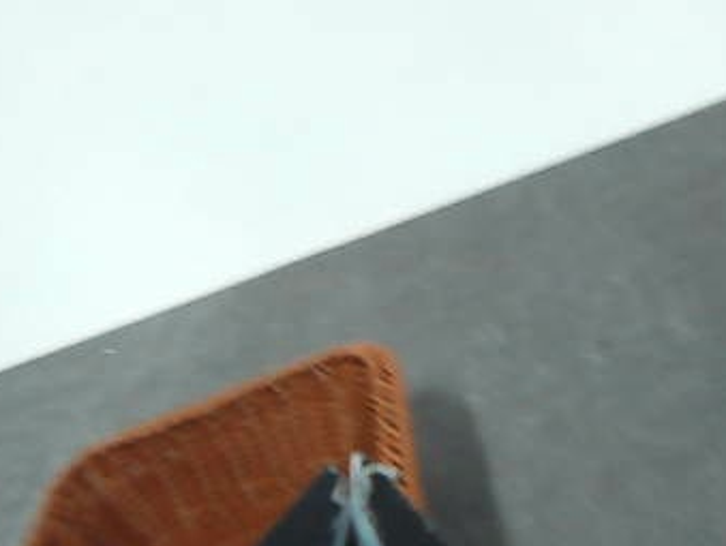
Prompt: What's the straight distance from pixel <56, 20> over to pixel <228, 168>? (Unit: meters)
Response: 0.163m

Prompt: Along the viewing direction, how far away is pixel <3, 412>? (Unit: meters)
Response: 0.762m

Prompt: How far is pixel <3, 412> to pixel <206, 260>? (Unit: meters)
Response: 0.200m

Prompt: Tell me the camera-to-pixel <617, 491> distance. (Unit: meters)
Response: 0.424m

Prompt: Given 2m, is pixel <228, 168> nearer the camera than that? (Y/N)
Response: Y

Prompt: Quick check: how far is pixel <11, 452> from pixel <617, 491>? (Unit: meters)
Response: 0.453m

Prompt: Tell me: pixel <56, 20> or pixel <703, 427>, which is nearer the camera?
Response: Pixel <703, 427>

